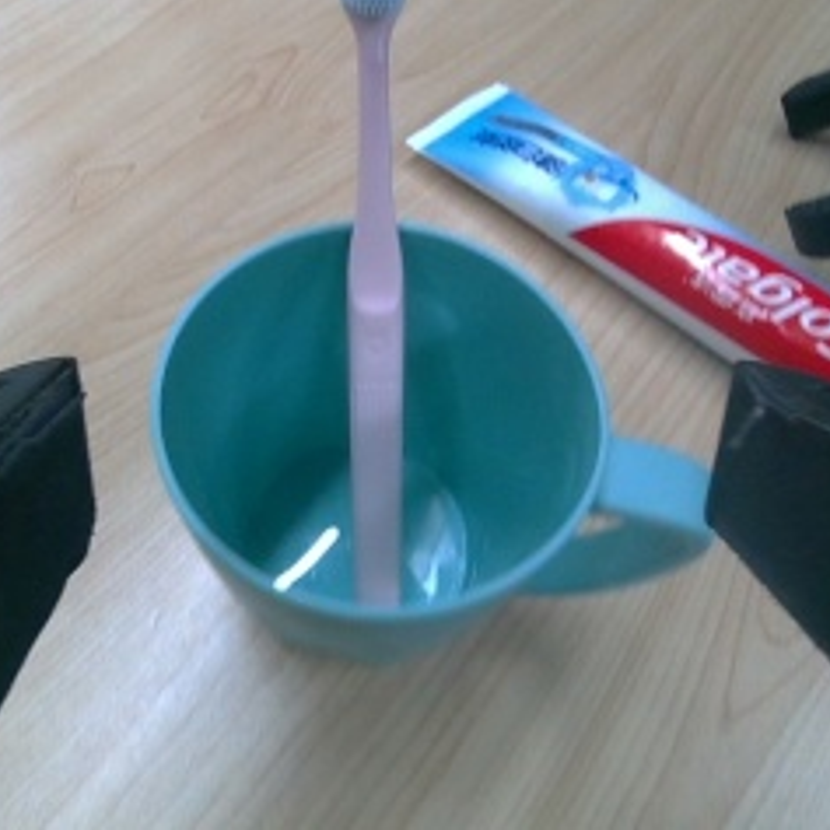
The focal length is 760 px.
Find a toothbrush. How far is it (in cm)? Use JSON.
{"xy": [383, 488], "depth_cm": 18.2}
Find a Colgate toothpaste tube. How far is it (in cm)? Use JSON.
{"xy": [681, 260], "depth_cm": 26.0}
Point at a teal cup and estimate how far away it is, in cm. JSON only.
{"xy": [562, 527], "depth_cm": 13.6}
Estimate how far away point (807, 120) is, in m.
0.324
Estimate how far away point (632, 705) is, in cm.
21.8
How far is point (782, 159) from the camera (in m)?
0.325
